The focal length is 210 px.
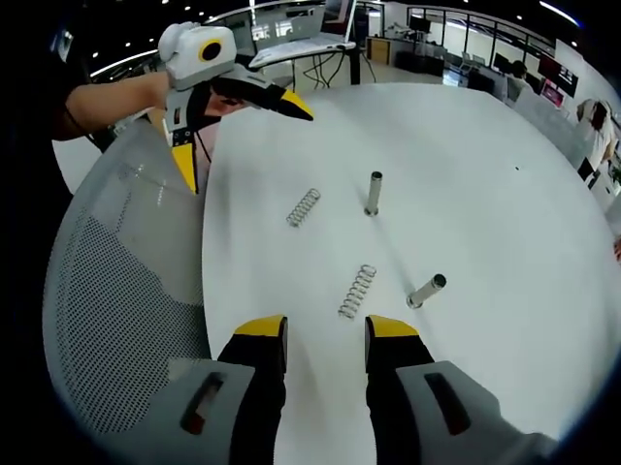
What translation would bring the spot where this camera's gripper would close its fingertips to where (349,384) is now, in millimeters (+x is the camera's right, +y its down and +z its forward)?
(22, 68, 10)

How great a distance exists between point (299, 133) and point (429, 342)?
0.379 meters

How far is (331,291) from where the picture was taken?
18.7 centimetres

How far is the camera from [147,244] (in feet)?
0.605

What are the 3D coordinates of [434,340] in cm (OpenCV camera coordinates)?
(10.5, 10.1, 14.6)

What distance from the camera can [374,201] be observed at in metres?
0.214

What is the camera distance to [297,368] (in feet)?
0.482

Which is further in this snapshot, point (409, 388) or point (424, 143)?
point (424, 143)

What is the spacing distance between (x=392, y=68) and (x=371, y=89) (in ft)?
15.657

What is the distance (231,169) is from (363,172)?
0.215 m

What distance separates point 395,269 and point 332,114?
0.356m

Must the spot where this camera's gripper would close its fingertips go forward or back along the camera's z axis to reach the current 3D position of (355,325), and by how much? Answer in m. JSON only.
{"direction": "forward", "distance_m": 0.040}

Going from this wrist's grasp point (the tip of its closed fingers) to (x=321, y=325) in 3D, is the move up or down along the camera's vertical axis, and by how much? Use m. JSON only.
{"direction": "down", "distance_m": 0.024}

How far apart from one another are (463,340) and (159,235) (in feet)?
1.186

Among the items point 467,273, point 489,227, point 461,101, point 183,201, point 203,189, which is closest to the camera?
point 467,273

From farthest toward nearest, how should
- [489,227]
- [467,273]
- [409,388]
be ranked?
[489,227] → [467,273] → [409,388]

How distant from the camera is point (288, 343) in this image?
0.161 metres

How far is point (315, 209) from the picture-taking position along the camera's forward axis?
0.244m

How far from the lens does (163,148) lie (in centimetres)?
24.8

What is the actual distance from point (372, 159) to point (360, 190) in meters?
0.071

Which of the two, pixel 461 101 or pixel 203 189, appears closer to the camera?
pixel 203 189

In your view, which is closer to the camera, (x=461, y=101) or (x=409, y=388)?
(x=409, y=388)

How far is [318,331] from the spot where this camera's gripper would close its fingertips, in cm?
4.9

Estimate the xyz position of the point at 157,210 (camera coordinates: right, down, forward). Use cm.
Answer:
(-21.7, -2.6, 21.4)

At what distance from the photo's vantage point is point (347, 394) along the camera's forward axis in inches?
5.10

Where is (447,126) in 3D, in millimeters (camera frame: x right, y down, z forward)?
(290, -233, 354)

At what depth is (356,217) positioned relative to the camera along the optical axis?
0.763 feet
